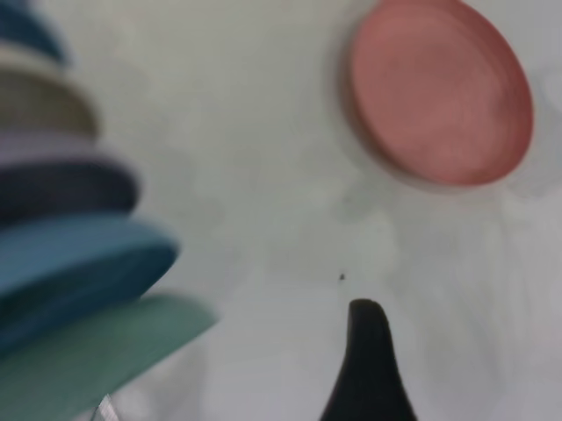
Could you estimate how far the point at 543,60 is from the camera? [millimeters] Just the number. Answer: 601
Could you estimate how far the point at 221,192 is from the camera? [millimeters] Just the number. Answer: 409
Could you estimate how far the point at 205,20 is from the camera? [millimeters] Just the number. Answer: 444
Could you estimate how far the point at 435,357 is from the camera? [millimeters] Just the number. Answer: 446
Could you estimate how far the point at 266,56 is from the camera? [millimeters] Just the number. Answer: 458
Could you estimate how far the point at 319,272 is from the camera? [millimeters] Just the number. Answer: 424
